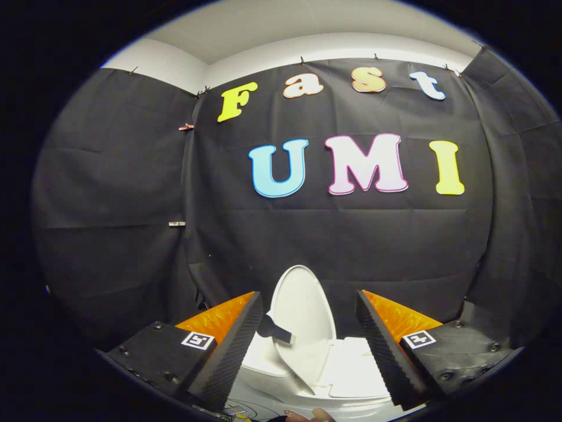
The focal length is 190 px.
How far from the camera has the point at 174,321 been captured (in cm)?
94.7

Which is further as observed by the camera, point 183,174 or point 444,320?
point 183,174

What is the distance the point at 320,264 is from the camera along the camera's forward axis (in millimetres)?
831

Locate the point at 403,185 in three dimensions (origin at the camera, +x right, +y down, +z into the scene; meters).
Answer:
(0.521, -0.135, 0.705)

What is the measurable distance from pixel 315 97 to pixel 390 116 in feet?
1.426

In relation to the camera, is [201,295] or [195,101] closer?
[201,295]

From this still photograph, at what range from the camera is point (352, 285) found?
0.777 meters

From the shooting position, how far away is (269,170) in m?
0.937

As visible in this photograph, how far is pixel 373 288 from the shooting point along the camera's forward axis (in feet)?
2.435

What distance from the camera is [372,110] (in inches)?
30.83

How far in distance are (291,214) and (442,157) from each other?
805mm

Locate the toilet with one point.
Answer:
(342, 375)

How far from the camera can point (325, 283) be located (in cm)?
82.4

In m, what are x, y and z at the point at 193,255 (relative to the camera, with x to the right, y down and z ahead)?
(-0.554, 0.306, 1.080)

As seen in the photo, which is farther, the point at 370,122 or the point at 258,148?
the point at 258,148

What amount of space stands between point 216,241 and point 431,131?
1.344 m

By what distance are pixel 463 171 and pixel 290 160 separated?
0.880 meters

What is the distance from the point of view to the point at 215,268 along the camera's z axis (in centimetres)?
106.4
